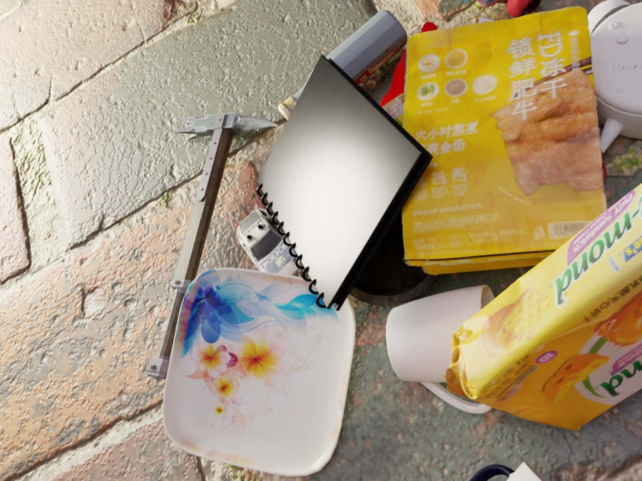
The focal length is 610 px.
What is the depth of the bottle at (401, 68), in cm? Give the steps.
Opposite edges: (429, 21), (384, 105)
Real span ≈ 10.6 cm
Span in pixels = √((429 - 384)² + (105 - 21)²) = 95 px
Depth = focal length · real span / span in pixels = 610 · 10.6 / 95 = 68.1 cm
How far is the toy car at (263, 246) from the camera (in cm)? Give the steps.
Opposite edges: (253, 210), (295, 275)
Real span ≈ 8.2 cm
Span in pixels = √((295 - 253)² + (275 - 210)²) = 77 px
Depth = focal length · real span / span in pixels = 610 · 8.2 / 77 = 65.0 cm
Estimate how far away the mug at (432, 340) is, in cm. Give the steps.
Opposite edges: (474, 286), (474, 414)
Real span ≈ 11.4 cm
Span in pixels = 414 - 286 = 128 px
Depth = focal length · real span / span in pixels = 610 · 11.4 / 128 = 54.3 cm
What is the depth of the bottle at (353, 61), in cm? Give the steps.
Opposite edges: (286, 119), (399, 22)
Real span ≈ 16.9 cm
Span in pixels = √((399 - 286)² + (119 - 22)²) = 149 px
Depth = focal length · real span / span in pixels = 610 · 16.9 / 149 = 69.2 cm
